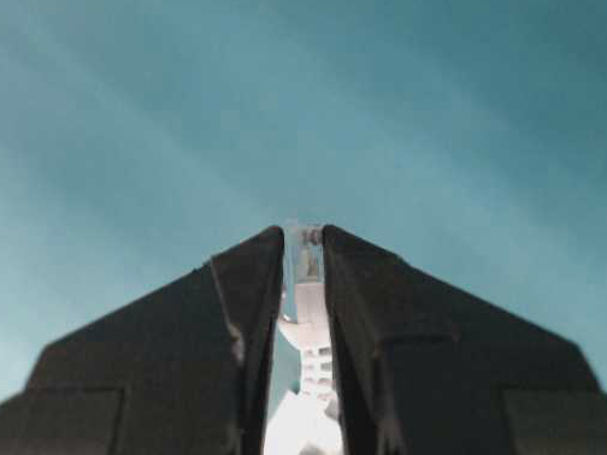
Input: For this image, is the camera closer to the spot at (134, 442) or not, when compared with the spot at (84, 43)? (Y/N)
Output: Y
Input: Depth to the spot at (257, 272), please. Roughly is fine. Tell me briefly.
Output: 11 cm or so.
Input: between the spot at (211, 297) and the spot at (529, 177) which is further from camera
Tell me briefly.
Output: the spot at (529, 177)
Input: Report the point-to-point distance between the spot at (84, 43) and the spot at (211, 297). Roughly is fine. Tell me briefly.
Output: About 17 cm apart.
